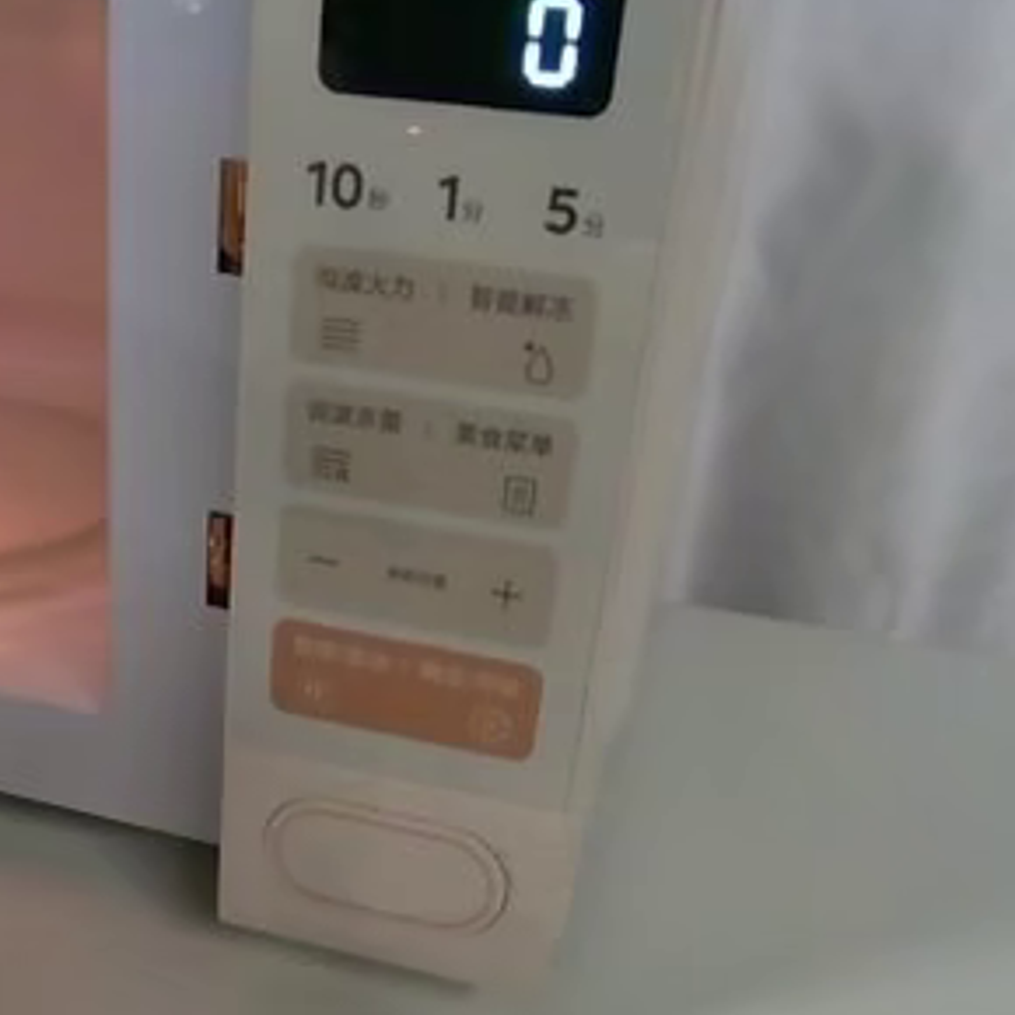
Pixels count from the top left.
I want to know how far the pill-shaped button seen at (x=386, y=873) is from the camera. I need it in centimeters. 31.6 cm
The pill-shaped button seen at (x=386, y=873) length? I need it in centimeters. 5.8 cm
